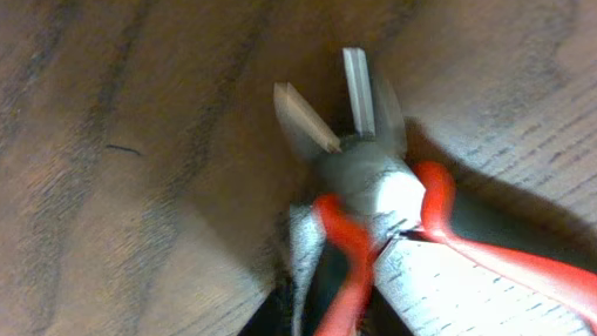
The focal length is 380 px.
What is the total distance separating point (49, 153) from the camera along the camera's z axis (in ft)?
0.263

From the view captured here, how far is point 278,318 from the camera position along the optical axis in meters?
0.073

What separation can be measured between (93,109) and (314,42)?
0.044m

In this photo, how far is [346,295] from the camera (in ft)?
0.261

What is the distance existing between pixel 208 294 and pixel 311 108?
2.18 inches

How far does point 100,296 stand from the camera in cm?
9.9

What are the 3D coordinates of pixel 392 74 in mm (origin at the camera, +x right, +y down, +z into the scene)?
(17, -16, 67)

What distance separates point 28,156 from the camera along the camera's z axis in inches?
3.18

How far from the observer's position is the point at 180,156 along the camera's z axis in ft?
0.256

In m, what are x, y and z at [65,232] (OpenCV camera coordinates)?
(-0.053, 0.015, 0.090)

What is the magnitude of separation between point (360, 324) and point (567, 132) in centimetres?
5.6

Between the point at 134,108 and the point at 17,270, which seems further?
the point at 17,270

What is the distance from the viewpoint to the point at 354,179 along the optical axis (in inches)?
2.93

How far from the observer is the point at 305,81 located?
6.9 cm

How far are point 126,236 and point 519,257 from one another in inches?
3.45

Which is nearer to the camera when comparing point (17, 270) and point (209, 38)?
point (209, 38)

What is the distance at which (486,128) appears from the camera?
7.0cm

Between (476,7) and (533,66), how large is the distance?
15mm

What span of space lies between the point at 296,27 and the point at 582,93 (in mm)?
53

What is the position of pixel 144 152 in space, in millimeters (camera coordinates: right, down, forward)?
(-30, -3, 78)

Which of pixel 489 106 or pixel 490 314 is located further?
pixel 490 314
